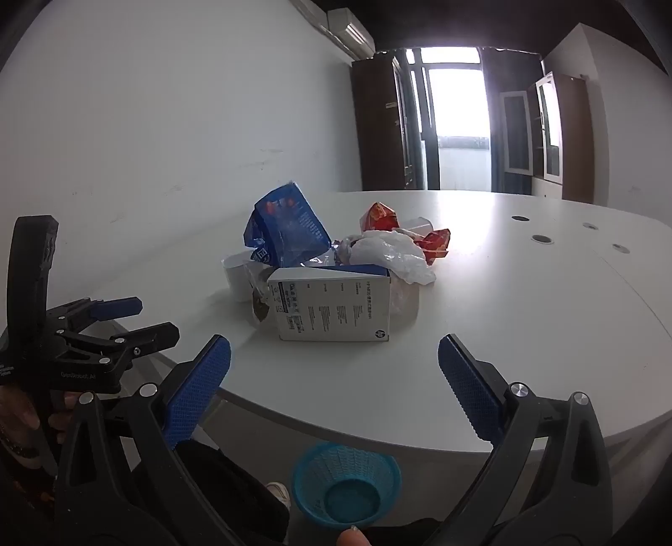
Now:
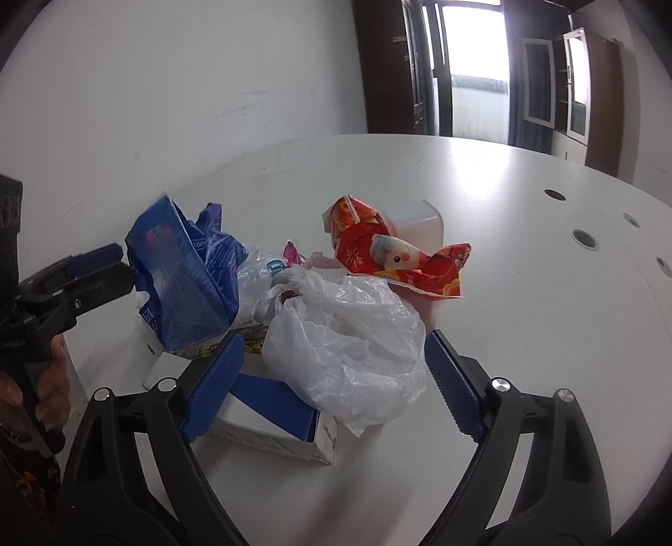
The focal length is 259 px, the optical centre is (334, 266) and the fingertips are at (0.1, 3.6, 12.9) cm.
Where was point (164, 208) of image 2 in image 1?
[291, 188]
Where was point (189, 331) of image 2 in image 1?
[299, 254]
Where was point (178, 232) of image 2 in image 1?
[298, 202]
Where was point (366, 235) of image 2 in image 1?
[389, 226]
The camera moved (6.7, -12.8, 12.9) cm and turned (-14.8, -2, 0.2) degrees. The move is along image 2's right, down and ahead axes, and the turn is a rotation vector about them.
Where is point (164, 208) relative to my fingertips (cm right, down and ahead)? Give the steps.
Match in image 1: (291, 188)
Lens distortion: too large to triangulate
Depth ≈ 13.3 cm
Right of the camera ≈ -10.5 cm
Down from the camera ≈ -3.6 cm
Offset = (right, down, depth) − fingertips = (-10.5, -3.6, 13.3) − (0.1, 3.6, 12.9) = (-10.6, -7.2, 0.4) cm
If I closed now, would that point be between the fingertips? no
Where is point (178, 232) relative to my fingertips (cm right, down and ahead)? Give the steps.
Match in image 1: (298, 202)
Lens distortion: too large to triangulate
Depth ≈ 13.5 cm
Right of the camera ≈ -9.4 cm
Down from the camera ≈ -2.0 cm
Offset = (right, down, depth) − fingertips = (-9.4, -2.0, 13.5) − (0.1, 3.6, 12.9) = (-9.5, -5.6, 0.6) cm
If I closed now, would that point be between the fingertips? no
